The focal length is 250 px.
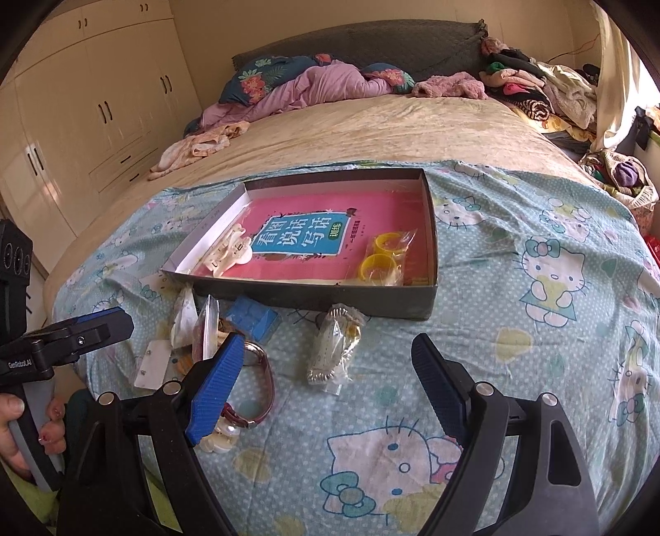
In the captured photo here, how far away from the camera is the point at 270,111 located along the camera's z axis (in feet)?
4.205

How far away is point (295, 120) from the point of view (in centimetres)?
99.3

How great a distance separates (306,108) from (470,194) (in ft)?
4.145

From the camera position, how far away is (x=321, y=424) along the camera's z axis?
0.524ft

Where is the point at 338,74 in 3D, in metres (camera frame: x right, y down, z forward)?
(0.063, -1.120, 1.127)

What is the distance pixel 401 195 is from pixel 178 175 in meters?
0.829

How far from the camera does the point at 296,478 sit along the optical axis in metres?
0.132

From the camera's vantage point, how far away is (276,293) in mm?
219

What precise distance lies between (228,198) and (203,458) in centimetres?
36.4

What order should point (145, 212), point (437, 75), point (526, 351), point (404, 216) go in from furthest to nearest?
point (437, 75) → point (145, 212) → point (404, 216) → point (526, 351)

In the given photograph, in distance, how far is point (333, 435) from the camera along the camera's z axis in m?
0.152

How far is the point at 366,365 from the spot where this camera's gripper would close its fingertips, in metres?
0.074

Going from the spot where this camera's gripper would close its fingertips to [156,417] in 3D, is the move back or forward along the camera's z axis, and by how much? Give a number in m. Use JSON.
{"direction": "back", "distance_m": 0.075}

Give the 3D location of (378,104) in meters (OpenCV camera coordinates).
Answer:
(0.232, -0.761, 0.965)

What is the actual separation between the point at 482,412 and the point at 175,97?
10.182 ft

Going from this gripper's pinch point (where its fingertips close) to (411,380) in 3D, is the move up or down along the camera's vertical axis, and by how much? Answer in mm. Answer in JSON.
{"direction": "down", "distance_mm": 44}

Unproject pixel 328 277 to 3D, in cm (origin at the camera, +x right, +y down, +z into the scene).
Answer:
(0.1, 0.7, 25.2)

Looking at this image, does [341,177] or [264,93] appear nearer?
[341,177]

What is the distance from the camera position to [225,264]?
0.893 feet

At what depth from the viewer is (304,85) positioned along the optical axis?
3.876 ft

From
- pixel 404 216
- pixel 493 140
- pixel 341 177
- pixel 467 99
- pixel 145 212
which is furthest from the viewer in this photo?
pixel 467 99

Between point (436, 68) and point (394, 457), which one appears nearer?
point (394, 457)

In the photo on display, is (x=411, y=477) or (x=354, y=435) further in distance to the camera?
(x=354, y=435)

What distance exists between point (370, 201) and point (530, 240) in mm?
219

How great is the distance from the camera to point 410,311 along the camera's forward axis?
0.196 meters

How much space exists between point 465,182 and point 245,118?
4.655 feet

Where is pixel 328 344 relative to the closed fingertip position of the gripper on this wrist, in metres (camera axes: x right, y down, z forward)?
(-0.001, 0.020, 0.061)
